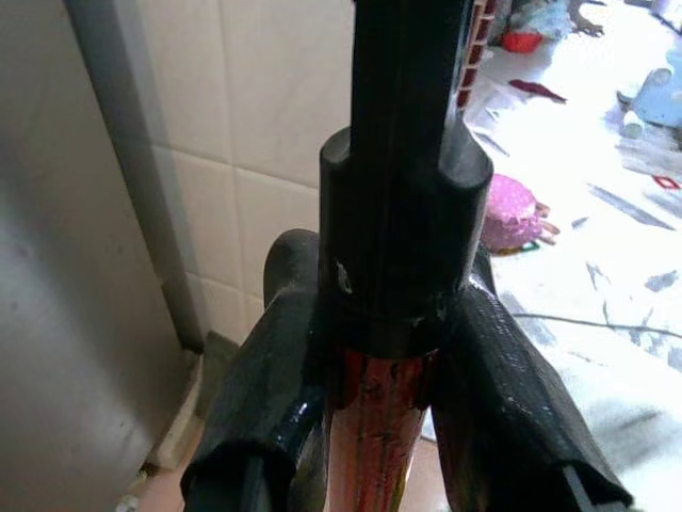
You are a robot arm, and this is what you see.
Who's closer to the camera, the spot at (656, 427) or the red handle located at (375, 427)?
the red handle located at (375, 427)
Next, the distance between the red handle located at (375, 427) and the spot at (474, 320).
about 1.2 in
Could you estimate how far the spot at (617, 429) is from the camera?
about 34.4 in
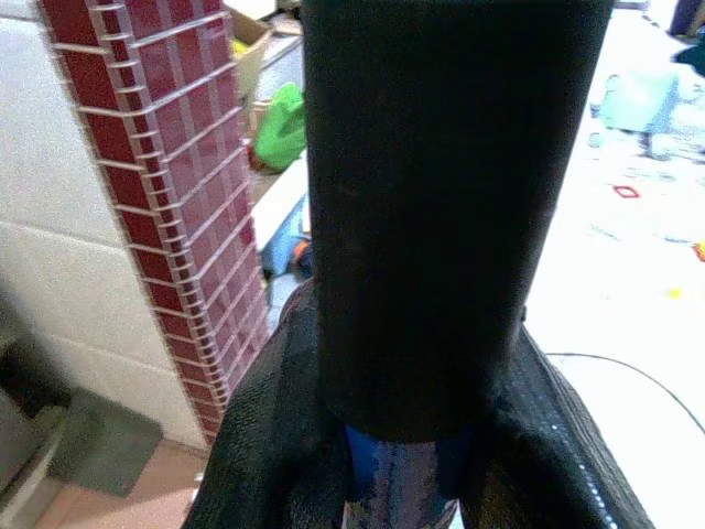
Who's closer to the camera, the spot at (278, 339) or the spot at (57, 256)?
the spot at (278, 339)
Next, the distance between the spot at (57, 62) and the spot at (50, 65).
about 0.7 in
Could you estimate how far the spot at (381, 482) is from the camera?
about 2.5 in
